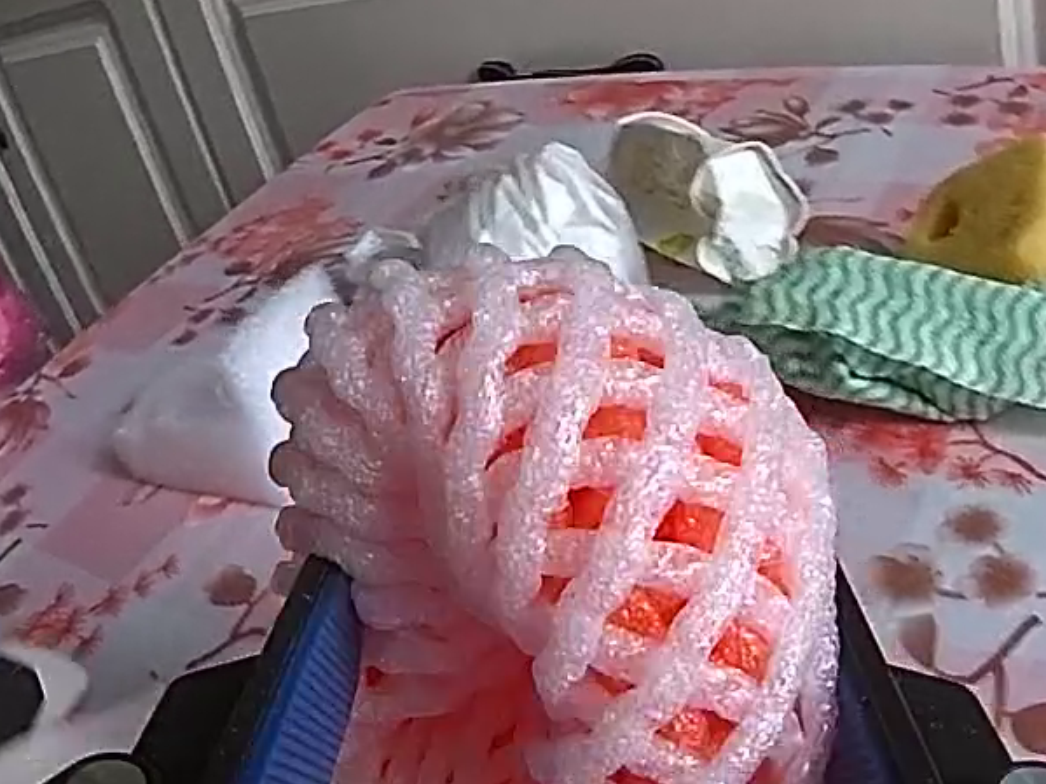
In this photo, the way the white tissue @ (711,203) must go, left or right, to reach the yellow sponge @ (1011,212) is right.
Looking at the image, the white tissue @ (711,203) is positioned relative to the greenish cloth @ (867,329) in this vertical direction: up.
Horizontal centring requires the greenish cloth @ (867,329) to move toward the left.
